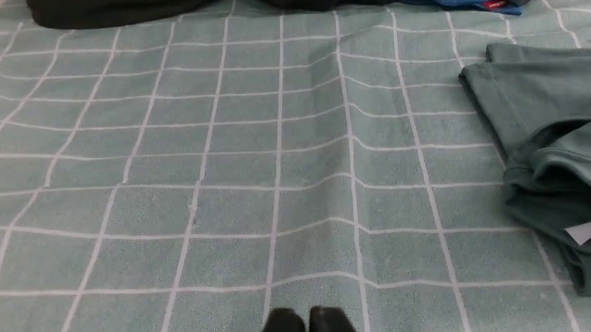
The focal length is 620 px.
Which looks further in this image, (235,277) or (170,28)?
(170,28)

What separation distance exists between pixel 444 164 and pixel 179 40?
274mm

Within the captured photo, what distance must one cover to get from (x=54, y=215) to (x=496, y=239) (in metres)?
0.25

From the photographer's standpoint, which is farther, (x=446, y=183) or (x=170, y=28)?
(x=170, y=28)

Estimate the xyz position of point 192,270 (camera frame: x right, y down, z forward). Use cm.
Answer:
(-5.3, 5.4, 31.7)

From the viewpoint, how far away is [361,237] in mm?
329

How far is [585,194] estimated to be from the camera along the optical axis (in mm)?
311

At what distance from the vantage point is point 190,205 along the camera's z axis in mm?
360

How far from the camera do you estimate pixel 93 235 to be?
13.43 inches

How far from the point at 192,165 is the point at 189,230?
0.206ft

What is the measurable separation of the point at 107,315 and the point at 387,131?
21.8cm

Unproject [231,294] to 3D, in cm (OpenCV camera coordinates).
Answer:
(-3.1, 6.3, 30.3)

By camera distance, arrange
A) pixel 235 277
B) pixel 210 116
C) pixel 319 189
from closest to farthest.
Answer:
pixel 235 277 < pixel 319 189 < pixel 210 116

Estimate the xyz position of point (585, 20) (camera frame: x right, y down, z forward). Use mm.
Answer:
(248, -125, 540)

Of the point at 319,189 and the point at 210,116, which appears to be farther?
the point at 210,116

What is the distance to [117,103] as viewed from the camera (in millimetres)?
465

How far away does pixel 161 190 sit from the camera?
37.2 centimetres

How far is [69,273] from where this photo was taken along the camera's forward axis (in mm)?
318

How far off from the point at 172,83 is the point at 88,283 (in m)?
0.21

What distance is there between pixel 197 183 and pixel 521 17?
0.34 m

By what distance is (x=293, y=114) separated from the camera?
0.44 metres

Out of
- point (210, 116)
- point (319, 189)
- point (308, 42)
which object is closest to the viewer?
point (319, 189)

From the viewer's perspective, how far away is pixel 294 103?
45.3 cm
